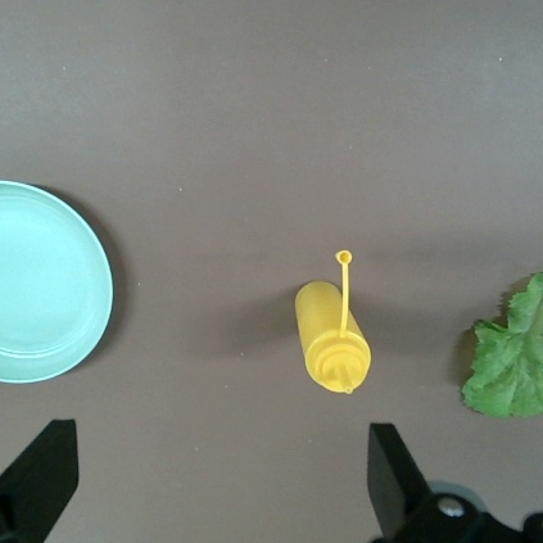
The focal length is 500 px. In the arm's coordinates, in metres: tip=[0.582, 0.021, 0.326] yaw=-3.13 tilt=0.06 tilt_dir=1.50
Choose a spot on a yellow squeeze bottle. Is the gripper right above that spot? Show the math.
Yellow squeeze bottle: at (335, 347)
Going straight down, the gripper lands at: (247, 255)
Error right in the image ≈ 0.065 m
Error up in the image ≈ -0.041 m
Image right, in the arm's axes = (cos(yaw), sin(yaw)) = (cos(-3.13), sin(-3.13)) = (-1.000, -0.012)
Image up, in the arm's axes = (-sin(yaw), cos(yaw)) = (0.012, -1.000)
Move = error right * image right + error up * image up = 0.065 * (-1.000, -0.012) + (-0.041) * (0.012, -1.000) = (-0.065, 0.040) m
Goal = tip + move = (0.582, 0.021) + (-0.065, 0.040) = (0.517, 0.061) m
Distance to move = sqrt((-0.065)^2 + 0.040^2) = 0.076 m
Lined up (within 0.02 m)? 0.076 >= 0.02, so no
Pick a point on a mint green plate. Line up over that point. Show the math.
Mint green plate: at (7, 274)
Going straight down, the gripper lands at: (247, 255)
Error right in the image ≈ -0.236 m
Error up in the image ≈ -0.015 m
Image right, in the arm's axes = (cos(yaw), sin(yaw)) = (cos(-3.13), sin(-3.13)) = (-1.000, -0.012)
Image up, in the arm's axes = (-sin(yaw), cos(yaw)) = (0.012, -1.000)
Move = error right * image right + error up * image up = -0.236 * (-1.000, -0.012) + (-0.015) * (0.012, -1.000) = (0.236, 0.018) m
Goal = tip + move = (0.582, 0.021) + (0.236, 0.018) = (0.818, 0.039) m
Distance to move = sqrt(0.236^2 + 0.018^2) = 0.237 m
Already lined up (within 0.02 m)? 0.237 >= 0.02, so no
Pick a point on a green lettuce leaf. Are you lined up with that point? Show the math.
Green lettuce leaf: at (526, 361)
Going straight down, the gripper lands at: (247, 255)
Error right in the image ≈ 0.283 m
Error up in the image ≈ -0.112 m
Image right, in the arm's axes = (cos(yaw), sin(yaw)) = (cos(-3.13), sin(-3.13)) = (-1.000, -0.012)
Image up, in the arm's axes = (-sin(yaw), cos(yaw)) = (0.012, -1.000)
Move = error right * image right + error up * image up = 0.283 * (-1.000, -0.012) + (-0.112) * (0.012, -1.000) = (-0.284, 0.109) m
Goal = tip + move = (0.582, 0.021) + (-0.284, 0.109) = (0.298, 0.130) m
Distance to move = sqrt((-0.284)^2 + 0.109^2) = 0.304 m
Lined up (within 0.02 m)? 0.304 >= 0.02, so no
